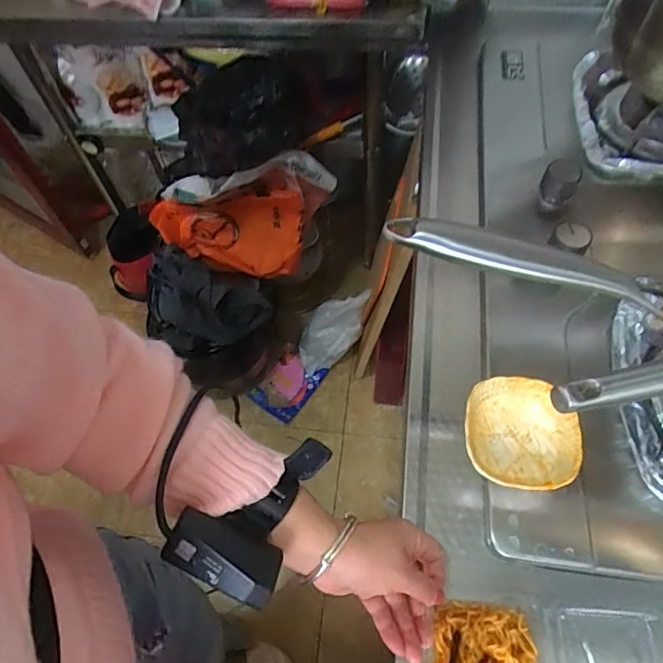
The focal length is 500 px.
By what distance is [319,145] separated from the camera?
1121 mm

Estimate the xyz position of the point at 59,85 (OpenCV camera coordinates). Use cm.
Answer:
(-66.7, -60.3, 123.4)

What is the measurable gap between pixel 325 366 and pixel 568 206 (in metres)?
0.84

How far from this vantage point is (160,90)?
1.29 m

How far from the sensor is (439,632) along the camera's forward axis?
0.38m

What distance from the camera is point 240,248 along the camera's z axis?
1195mm

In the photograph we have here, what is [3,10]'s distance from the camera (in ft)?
3.40

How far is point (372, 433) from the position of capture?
1263 mm

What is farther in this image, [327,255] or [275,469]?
[327,255]

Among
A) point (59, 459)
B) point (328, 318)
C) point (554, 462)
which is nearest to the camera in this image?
point (59, 459)

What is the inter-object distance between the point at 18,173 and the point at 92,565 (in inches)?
61.02

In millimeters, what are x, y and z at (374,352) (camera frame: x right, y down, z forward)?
(100, 50, 1175)

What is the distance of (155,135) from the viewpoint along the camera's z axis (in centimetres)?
116.9

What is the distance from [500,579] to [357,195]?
3.823 feet

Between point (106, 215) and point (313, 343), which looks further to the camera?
point (106, 215)

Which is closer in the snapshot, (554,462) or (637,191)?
(554,462)

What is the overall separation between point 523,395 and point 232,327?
2.498ft

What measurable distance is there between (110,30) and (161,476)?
1029 millimetres

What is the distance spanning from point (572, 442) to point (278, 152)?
0.81 meters

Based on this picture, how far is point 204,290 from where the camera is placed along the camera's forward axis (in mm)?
1101

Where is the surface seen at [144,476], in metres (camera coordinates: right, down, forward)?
(-0.122, 0.094, 0.327)

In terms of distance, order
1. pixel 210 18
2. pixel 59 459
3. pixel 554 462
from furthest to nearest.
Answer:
pixel 210 18, pixel 554 462, pixel 59 459

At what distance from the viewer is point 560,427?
1.417 ft
